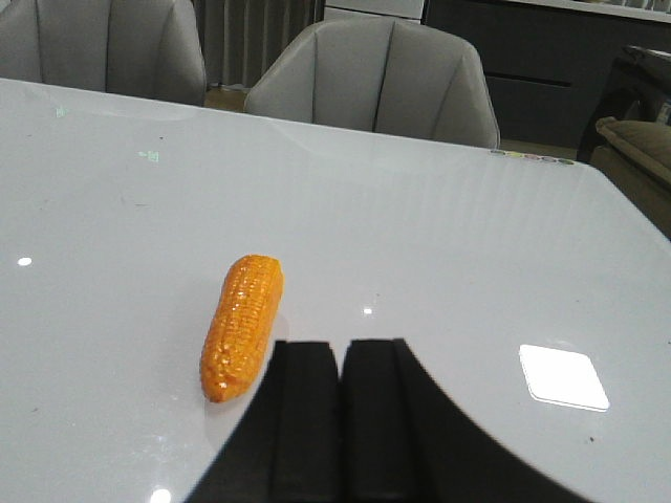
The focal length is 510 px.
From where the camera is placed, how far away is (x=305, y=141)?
80.6 cm

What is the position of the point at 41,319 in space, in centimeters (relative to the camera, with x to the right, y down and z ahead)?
(-21.0, 5.8, 37.7)

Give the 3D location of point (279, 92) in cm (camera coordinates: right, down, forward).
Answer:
(-10.1, -28.2, 99.5)

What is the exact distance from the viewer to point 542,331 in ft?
1.426

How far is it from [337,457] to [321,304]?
354 millimetres

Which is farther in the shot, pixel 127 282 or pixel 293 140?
pixel 293 140

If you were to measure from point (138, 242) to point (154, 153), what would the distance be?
0.788 ft

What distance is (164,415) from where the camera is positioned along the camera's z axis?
313 millimetres

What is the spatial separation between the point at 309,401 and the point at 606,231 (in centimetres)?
64.4

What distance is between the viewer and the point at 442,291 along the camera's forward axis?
47.1 centimetres

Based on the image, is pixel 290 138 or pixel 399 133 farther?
pixel 399 133

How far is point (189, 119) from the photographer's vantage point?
0.833 metres

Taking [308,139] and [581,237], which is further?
[308,139]

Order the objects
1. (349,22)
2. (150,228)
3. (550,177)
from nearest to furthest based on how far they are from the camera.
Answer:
(150,228), (550,177), (349,22)

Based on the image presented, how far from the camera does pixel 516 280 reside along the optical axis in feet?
1.653

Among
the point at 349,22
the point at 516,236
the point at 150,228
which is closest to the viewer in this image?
the point at 150,228

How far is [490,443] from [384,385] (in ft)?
0.078

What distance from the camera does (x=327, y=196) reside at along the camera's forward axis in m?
0.630

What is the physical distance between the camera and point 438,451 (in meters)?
0.075

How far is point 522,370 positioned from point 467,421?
1.102 feet

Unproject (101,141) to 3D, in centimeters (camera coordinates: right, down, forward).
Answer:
(-31.1, -13.1, 70.0)

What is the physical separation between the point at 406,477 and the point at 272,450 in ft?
0.066

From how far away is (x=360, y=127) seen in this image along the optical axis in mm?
1057
